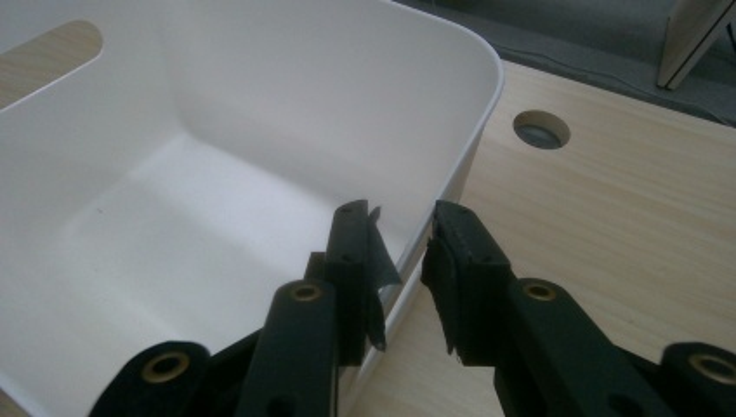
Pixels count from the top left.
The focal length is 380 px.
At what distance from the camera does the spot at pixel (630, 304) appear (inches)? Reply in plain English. The z-distance from the camera to the spot at pixel (630, 304) is 9.5 in.
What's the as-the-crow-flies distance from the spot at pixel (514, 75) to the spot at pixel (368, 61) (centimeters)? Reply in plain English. The distance from the spot at pixel (514, 75) to the spot at pixel (368, 61) is 21.7 cm.
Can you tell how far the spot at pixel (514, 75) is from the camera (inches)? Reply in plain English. From the lens, the spot at pixel (514, 75) is about 14.6 in away.
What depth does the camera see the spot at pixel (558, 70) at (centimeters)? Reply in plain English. Along the camera's viewing axis, the spot at pixel (558, 70) is 136.9 cm out.
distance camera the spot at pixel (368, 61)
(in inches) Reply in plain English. The distance between the lens and the spot at pixel (368, 61) is 8.6 in.
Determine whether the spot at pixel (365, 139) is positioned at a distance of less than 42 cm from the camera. yep
